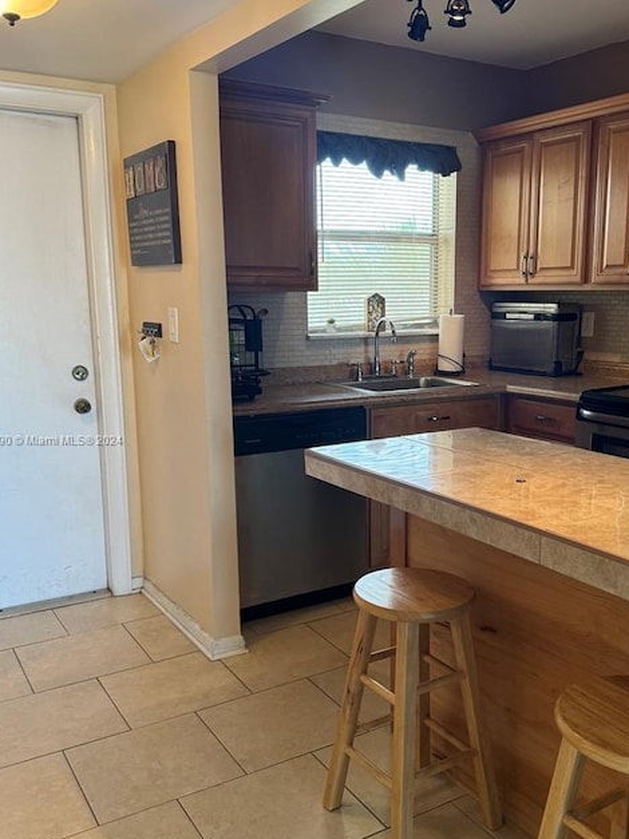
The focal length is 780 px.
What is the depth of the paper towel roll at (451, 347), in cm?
425.4
